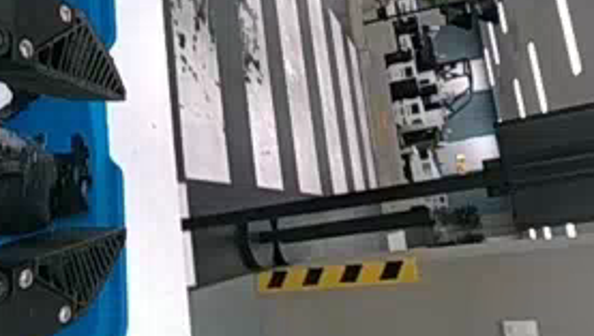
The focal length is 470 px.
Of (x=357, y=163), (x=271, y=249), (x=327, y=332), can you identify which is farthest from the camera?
(x=357, y=163)

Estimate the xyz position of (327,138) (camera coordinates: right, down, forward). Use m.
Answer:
(0.265, -0.274, 4.246)

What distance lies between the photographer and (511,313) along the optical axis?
1974 millimetres

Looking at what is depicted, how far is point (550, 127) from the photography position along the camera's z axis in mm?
1401

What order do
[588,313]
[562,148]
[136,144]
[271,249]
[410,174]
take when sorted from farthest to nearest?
[410,174]
[271,249]
[588,313]
[562,148]
[136,144]

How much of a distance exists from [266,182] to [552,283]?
4.917ft

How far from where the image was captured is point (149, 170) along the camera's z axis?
1.443ft

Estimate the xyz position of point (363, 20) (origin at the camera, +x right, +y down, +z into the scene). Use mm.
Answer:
(971, -2188, 6881)

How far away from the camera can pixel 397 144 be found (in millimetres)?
7796

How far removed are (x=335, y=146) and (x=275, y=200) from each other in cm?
177.2

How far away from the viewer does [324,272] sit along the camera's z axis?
2.276 metres

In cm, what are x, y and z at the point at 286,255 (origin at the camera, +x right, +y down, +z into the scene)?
(-6.9, 53.3, 283.8)

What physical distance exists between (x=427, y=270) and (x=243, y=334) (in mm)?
882

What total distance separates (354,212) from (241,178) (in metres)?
2.707

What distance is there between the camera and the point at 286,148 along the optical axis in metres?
3.153

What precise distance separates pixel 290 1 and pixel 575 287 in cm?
292.7

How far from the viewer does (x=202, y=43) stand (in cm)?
224.6

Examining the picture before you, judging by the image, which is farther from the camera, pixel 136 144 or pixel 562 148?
pixel 562 148

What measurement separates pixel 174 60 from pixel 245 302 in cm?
116.2

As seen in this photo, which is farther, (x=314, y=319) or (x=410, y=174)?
(x=410, y=174)

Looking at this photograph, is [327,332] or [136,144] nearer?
[136,144]

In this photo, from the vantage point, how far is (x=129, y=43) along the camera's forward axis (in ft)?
1.447

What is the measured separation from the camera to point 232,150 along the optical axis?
2.376 metres
